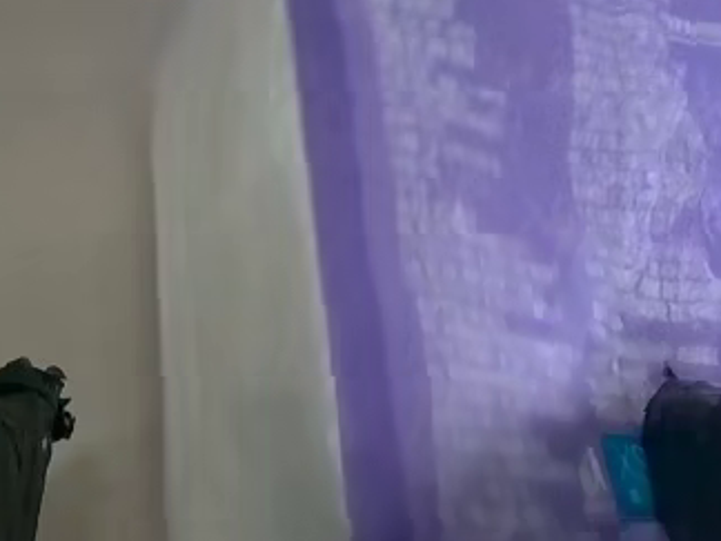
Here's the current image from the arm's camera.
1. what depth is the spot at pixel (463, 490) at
about 3.5in
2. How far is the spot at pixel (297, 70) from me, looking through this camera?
about 4.0in
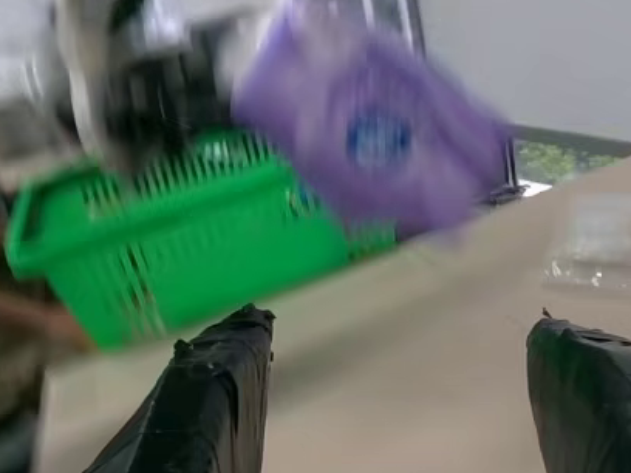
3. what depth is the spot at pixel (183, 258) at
about 23.1in
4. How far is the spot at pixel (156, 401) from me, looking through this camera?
about 2.6in
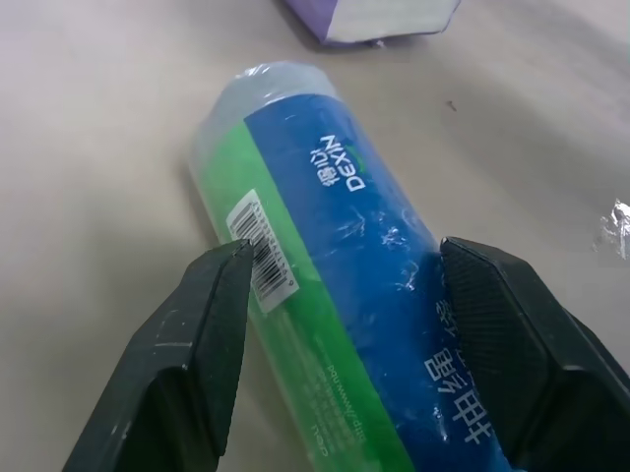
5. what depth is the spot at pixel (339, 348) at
about 3.5in
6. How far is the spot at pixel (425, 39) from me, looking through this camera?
about 9.5in
